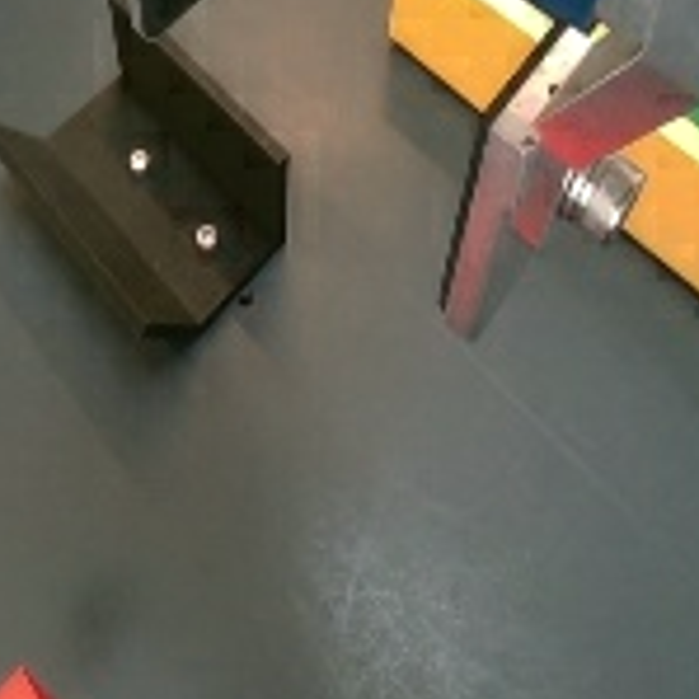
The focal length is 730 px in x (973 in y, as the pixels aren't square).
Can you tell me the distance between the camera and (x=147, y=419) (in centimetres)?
31.8

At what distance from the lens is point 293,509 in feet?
1.01

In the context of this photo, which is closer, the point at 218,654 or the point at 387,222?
the point at 218,654

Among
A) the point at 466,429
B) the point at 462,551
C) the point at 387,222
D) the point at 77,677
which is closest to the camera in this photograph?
the point at 77,677

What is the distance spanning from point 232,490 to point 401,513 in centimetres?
7.1

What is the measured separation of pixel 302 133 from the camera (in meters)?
0.39

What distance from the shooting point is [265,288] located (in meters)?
0.35

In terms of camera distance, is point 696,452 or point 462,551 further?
point 696,452

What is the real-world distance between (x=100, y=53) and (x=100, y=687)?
0.26 m

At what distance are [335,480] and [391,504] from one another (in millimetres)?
25

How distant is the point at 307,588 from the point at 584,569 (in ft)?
0.37

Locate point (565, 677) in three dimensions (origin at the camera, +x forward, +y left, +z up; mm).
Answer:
(295, -81, -93)

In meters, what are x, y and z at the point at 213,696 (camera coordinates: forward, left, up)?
(0.279, 0.052, -0.098)

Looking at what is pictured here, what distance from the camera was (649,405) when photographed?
0.34m

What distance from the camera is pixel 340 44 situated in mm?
414

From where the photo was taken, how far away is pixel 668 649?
0.995 feet

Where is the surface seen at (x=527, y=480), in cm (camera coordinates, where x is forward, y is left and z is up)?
(32.4, -7.5, -4.1)

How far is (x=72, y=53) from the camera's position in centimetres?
39.6

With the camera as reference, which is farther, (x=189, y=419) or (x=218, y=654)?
(x=189, y=419)

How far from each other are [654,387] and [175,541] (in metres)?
0.22

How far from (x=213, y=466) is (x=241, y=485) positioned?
0.01m

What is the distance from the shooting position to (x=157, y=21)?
0.16 metres

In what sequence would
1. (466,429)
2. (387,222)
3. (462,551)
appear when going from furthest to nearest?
(387,222)
(466,429)
(462,551)
